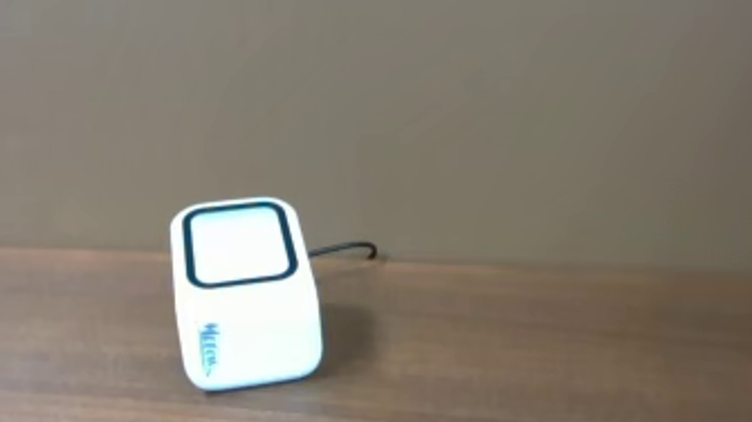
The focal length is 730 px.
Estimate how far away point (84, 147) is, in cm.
66.2
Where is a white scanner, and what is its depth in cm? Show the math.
Location: (245, 288)
Endpoints: (176, 301), (314, 284)
Size in the image = √((314 − 176)² + (301 − 284)²) = 139 px
Real size ≈ 8.9 cm
Distance = focal length × real size ÷ size in the image = 730 × 8.9 ÷ 139 = 46.7 cm
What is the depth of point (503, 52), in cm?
56.3
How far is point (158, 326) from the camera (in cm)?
56.0
